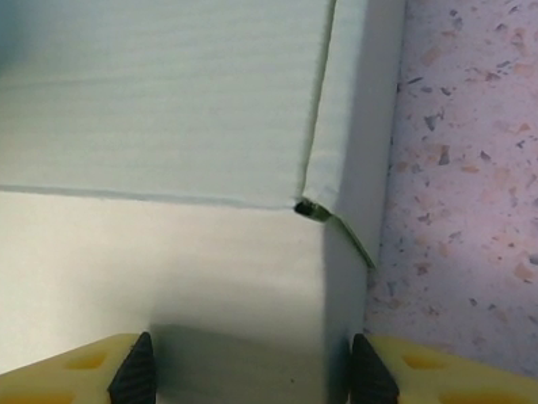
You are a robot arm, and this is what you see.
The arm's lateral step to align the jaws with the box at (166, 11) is 1.7 centimeters left.
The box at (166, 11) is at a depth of 10.5 centimeters.
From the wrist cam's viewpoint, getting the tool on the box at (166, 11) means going up.
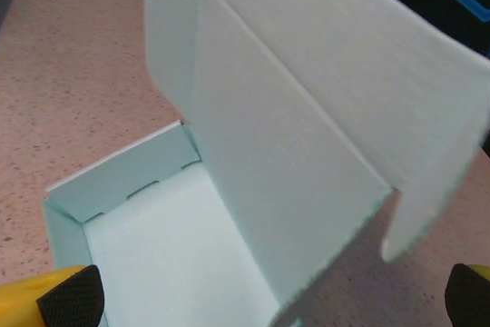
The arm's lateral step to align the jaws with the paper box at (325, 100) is 1.6 centimeters right.
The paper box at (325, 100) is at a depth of 11.1 centimeters.
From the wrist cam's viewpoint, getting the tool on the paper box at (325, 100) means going up.
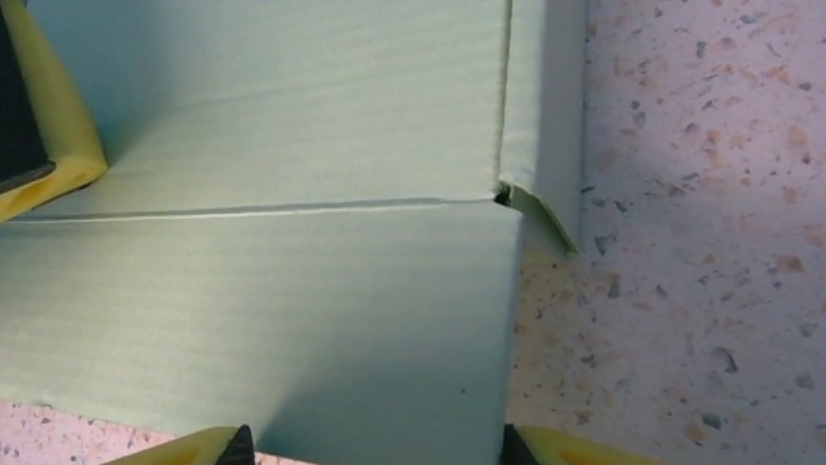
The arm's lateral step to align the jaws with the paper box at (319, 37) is 1.0 centimeters left.
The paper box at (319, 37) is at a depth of 11.9 centimeters.
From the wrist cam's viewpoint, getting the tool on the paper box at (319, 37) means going up.
